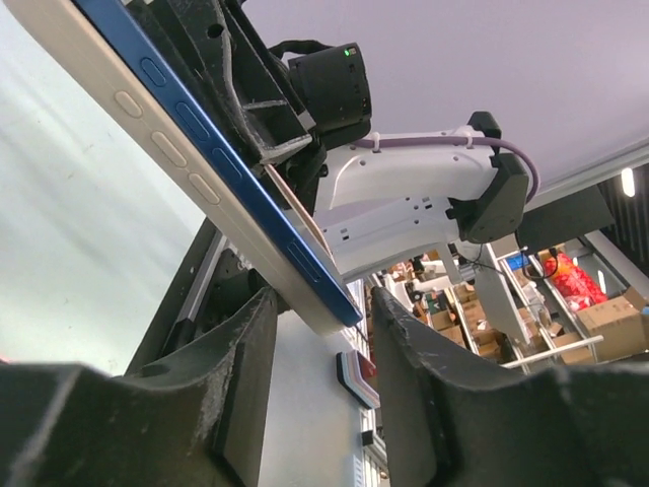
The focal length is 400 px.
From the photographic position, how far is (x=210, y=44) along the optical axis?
0.580ft

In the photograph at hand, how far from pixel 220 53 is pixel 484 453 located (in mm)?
181

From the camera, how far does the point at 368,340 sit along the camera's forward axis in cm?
115.6

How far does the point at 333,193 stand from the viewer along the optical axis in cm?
35.5

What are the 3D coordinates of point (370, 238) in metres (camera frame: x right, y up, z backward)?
(0.051, 0.009, -0.475)

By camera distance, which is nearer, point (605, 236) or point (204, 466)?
point (204, 466)

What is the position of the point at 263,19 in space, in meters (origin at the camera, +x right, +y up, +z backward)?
(-0.105, 0.367, -0.636)

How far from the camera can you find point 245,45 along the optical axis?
203mm

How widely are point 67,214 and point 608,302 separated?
15.959 ft

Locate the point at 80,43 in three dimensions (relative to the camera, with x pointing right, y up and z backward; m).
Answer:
(-0.060, 0.049, -0.094)

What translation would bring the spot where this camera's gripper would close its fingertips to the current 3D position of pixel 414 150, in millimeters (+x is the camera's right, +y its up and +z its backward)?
(83, 108, -221)

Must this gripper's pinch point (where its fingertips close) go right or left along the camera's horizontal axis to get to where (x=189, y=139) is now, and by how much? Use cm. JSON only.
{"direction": "left", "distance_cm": 3.7}

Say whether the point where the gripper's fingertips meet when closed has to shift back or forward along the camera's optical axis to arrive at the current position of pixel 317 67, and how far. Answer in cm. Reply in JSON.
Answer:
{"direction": "forward", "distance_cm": 12.1}

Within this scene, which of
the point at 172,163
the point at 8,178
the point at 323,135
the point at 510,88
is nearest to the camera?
the point at 172,163

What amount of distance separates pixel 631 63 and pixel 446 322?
12.596 ft

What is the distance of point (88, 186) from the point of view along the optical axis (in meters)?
0.435

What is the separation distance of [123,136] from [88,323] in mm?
270

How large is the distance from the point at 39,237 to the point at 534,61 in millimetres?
757

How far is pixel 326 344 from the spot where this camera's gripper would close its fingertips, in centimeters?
73.2

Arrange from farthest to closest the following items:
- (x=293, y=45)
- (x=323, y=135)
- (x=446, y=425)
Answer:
1. (x=293, y=45)
2. (x=323, y=135)
3. (x=446, y=425)

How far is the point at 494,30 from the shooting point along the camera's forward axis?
2.111ft

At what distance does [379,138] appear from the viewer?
0.360 meters

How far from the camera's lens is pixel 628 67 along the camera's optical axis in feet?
2.215

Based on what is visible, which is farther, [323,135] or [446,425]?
[323,135]

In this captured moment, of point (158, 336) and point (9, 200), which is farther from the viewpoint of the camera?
point (158, 336)

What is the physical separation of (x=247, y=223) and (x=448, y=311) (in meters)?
4.412

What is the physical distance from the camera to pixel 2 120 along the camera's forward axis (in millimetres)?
372
